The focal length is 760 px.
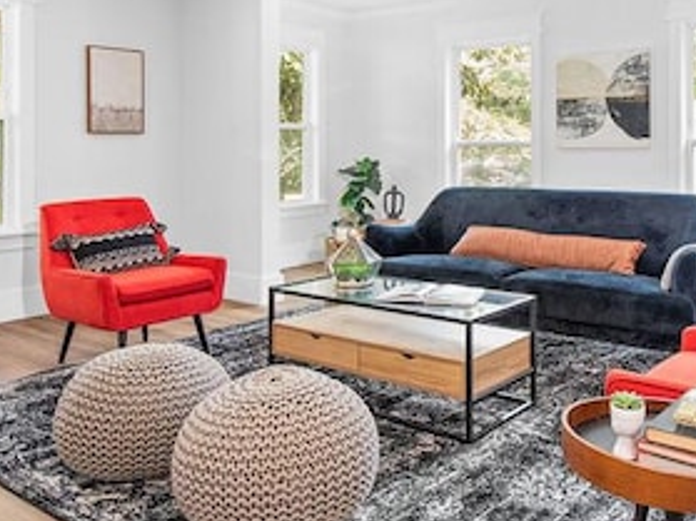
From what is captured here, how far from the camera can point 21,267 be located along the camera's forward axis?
5.66 m

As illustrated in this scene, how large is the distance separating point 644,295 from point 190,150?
12.6ft

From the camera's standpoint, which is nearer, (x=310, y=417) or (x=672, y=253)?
(x=310, y=417)

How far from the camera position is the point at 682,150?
18.3 feet

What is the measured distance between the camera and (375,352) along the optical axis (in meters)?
3.41

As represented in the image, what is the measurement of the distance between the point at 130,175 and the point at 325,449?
13.9ft

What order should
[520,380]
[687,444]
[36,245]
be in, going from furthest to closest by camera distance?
[36,245], [520,380], [687,444]

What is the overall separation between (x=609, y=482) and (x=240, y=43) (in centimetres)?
493

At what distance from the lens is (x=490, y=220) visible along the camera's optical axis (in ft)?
18.2

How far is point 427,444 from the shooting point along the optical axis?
124 inches

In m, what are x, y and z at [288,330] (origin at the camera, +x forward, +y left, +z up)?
(3.86, 0.27, -0.32)

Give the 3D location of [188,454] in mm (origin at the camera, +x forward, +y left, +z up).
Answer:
(2491, 464, -570)

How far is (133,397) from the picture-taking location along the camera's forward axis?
2.90m

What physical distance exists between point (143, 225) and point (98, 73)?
5.20 ft

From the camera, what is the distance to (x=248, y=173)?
5894 mm

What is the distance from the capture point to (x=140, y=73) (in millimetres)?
6082

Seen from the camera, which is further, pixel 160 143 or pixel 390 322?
pixel 160 143

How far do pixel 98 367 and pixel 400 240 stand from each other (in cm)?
299

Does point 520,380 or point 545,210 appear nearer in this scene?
point 520,380

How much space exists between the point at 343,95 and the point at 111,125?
2.66 meters

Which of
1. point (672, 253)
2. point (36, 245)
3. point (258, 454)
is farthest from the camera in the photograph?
point (36, 245)

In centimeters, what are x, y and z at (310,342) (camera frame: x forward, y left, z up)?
(374, 16, -37)

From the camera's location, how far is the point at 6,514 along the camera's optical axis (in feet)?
9.20
